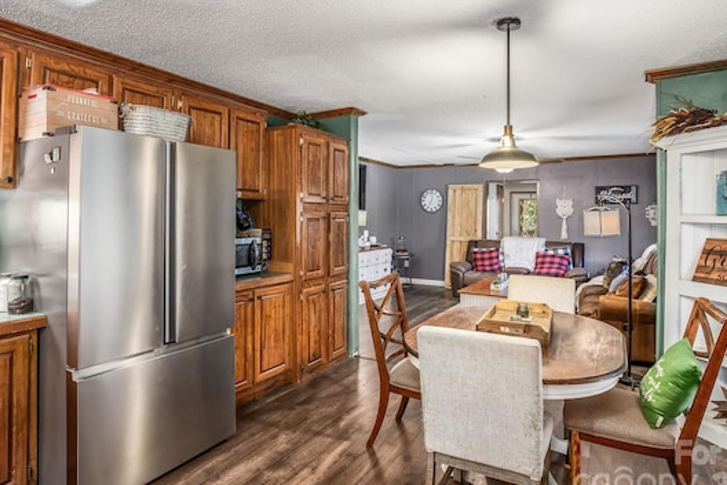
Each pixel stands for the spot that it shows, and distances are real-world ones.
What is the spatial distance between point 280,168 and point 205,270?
55.2 inches

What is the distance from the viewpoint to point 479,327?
7.36 feet

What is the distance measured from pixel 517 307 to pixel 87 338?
2.24 meters

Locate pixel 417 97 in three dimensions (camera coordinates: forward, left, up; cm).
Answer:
(371, -47, 124)

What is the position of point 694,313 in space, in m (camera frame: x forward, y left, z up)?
(2.17, -1.65, -0.35)

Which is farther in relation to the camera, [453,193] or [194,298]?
[453,193]

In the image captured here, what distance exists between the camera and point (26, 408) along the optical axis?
2.21m

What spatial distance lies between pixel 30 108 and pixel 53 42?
1.63ft

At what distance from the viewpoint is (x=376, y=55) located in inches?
108

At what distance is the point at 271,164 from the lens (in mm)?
3789

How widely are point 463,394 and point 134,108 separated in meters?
2.28

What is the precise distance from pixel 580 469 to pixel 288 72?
2.97 metres

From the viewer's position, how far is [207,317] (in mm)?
2633

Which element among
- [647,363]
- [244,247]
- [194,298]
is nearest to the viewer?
[194,298]

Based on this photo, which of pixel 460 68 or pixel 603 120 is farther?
pixel 603 120

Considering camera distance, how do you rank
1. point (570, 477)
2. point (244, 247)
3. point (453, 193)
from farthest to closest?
point (453, 193)
point (244, 247)
point (570, 477)

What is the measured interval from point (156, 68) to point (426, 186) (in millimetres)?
6307

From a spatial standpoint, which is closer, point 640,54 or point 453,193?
point 640,54

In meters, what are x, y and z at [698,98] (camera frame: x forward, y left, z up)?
(2.95, -2.31, 0.99)

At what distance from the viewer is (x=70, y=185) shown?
6.83 feet

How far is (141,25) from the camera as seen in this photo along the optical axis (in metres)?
2.35

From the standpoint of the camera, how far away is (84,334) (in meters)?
2.09

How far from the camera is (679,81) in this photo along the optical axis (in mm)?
2995
